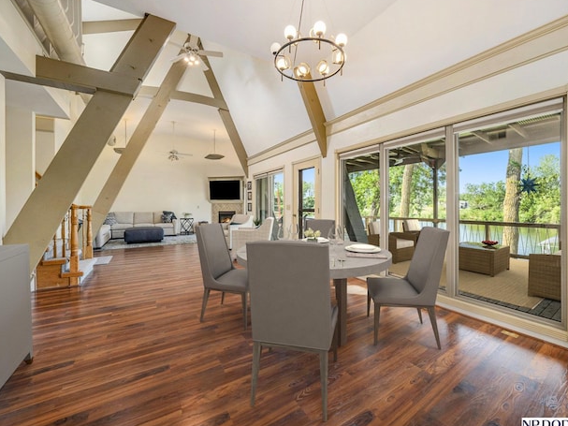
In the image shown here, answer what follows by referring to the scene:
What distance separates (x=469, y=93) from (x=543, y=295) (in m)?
2.27

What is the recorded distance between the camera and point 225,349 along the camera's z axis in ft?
6.68

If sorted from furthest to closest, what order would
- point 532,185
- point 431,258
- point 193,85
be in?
point 193,85 → point 532,185 → point 431,258

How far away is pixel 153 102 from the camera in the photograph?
5.96 m

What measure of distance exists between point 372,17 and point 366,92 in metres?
0.90

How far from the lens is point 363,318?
8.35 feet

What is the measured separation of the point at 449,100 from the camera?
8.83 ft

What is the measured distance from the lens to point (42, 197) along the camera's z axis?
2.71m

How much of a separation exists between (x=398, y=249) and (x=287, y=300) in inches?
123

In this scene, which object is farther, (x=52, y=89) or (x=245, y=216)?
(x=245, y=216)

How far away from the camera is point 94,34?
478 centimetres

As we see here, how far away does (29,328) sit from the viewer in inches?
72.1

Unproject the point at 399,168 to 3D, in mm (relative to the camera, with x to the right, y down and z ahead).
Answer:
(1694, -645, 3605)

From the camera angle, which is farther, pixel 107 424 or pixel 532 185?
pixel 532 185

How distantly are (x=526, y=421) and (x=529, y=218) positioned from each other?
2.06 m

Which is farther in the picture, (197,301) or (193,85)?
(193,85)

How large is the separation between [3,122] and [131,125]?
6.47 metres

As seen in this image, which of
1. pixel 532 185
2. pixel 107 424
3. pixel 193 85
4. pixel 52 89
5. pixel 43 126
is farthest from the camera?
pixel 193 85

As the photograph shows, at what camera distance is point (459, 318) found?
8.22ft

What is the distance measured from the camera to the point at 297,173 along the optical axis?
5.62 meters

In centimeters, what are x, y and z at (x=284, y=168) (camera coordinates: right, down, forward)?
(3, -108, 600)

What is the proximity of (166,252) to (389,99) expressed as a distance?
5.85m

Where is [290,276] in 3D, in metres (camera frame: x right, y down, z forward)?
(0.04, 0.34, 1.34)
